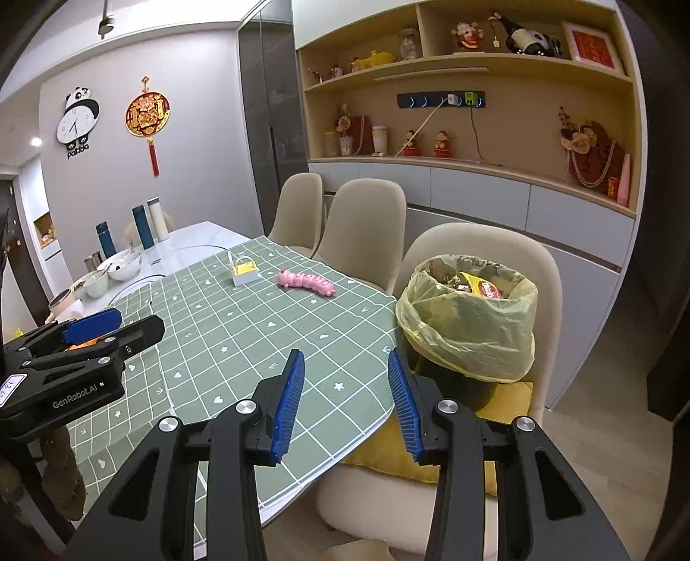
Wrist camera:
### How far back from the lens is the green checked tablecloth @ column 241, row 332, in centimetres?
45.9 centimetres.

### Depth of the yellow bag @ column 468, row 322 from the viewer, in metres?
Somewhere near 0.357 metres.

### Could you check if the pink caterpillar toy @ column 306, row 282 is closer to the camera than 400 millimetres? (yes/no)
no

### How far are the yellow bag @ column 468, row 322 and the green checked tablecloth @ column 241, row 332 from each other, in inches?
About 15.1 inches.

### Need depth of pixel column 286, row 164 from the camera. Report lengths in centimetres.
About 168.1 centimetres.

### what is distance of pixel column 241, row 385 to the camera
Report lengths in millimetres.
It's 355 millimetres away.

